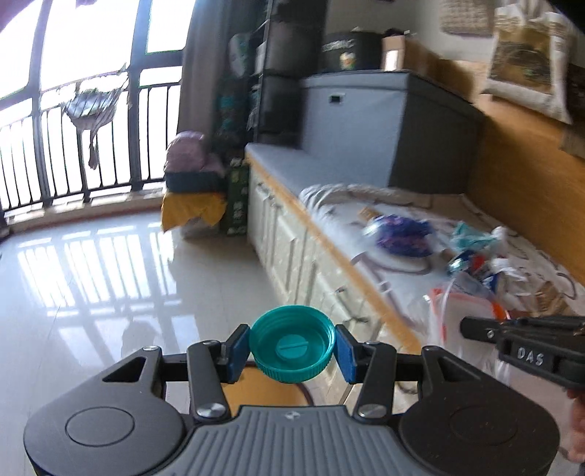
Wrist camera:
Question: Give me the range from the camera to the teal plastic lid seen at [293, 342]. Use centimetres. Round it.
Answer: Roughly 15 cm.

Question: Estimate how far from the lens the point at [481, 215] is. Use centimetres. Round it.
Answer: Roughly 70 cm.

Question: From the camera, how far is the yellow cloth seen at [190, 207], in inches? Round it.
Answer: Roughly 51 in.

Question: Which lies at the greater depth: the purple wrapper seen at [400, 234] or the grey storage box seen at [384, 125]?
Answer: The grey storage box.

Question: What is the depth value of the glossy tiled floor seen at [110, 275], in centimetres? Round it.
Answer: Roughly 112 cm.

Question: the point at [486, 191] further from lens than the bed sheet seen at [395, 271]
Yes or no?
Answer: Yes.

